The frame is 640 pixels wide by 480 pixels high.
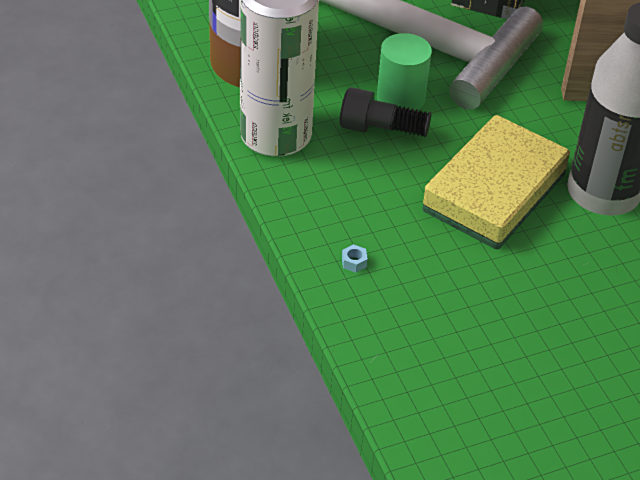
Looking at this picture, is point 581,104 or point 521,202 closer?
point 521,202

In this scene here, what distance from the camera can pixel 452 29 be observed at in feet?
3.566

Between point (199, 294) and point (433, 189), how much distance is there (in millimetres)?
958

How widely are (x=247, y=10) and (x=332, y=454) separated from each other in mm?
894

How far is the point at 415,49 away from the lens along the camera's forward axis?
103.2cm

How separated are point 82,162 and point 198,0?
94.9 cm

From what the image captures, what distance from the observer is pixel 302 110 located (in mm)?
987

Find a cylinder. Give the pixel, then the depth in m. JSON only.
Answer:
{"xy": [404, 70], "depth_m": 1.023}

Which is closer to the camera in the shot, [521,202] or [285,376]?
[521,202]

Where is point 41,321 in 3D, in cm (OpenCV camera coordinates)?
(-36.9, 10.8, 183.9)

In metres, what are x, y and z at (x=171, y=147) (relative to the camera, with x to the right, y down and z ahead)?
(-0.223, -0.139, 2.081)

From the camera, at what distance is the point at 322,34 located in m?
1.116

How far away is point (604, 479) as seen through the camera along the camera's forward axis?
32.83 inches

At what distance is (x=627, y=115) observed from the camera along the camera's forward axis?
0.920 m

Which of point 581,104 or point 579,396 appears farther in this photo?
point 581,104

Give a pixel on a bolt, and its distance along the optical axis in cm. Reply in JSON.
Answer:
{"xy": [380, 114], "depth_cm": 101.9}

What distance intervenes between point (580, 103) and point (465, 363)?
0.280 meters

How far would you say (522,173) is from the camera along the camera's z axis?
97.8 cm

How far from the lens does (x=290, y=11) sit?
919mm
